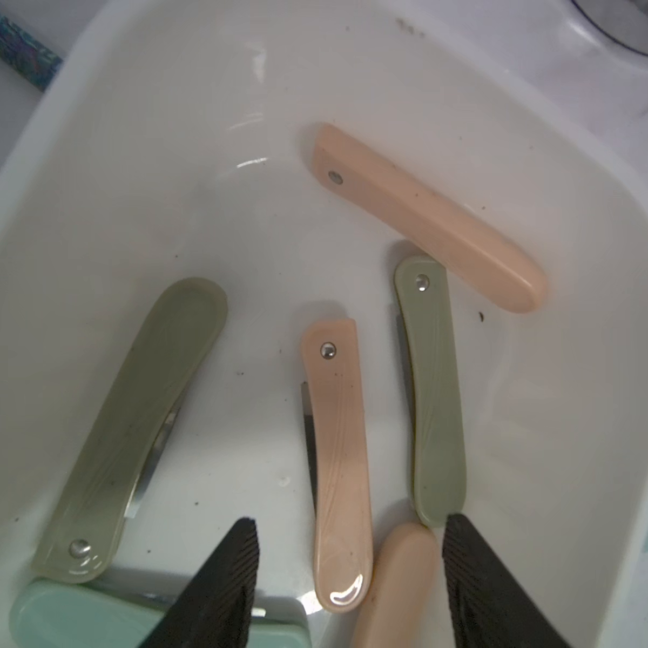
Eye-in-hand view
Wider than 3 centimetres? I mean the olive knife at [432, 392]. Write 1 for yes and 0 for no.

0

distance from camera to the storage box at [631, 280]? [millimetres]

109 millimetres

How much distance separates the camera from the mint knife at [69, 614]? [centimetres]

11.1 centimetres

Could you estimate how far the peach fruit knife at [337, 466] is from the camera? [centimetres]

13.1 centimetres

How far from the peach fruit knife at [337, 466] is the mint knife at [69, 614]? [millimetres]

91 millimetres

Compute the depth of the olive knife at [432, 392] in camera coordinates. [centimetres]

13.8 centimetres

